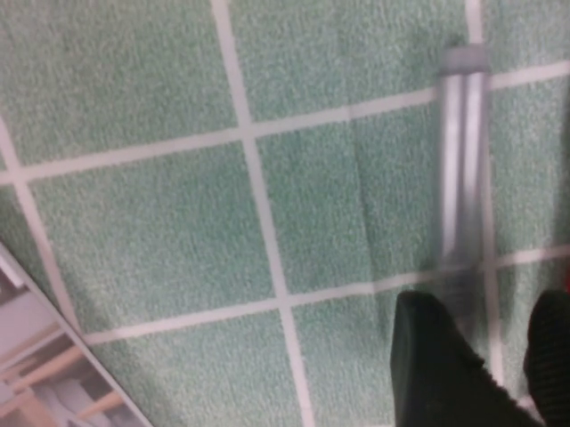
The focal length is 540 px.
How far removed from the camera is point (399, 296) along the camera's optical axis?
0.113m

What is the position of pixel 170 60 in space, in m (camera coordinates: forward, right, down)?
(0.104, -0.021, -0.031)

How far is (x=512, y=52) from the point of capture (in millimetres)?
106

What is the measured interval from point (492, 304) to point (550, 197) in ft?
0.087

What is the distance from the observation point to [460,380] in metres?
0.075

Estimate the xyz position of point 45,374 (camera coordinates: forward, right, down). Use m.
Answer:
(0.122, -0.052, 0.035)

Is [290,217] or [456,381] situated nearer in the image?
[456,381]

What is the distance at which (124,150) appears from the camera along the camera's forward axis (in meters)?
0.109

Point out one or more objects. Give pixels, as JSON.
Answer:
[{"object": "slim grey semi-transparent pen", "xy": [464, 161]}]

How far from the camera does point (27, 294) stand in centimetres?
11.5

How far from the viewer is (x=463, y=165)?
11.0cm

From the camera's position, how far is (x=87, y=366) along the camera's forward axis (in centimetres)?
12.2

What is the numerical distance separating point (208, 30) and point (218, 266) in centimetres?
4.8

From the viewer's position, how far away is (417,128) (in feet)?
0.359

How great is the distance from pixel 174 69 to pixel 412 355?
6.8 cm

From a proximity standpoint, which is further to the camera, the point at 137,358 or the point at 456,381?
the point at 137,358

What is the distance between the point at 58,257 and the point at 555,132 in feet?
0.347
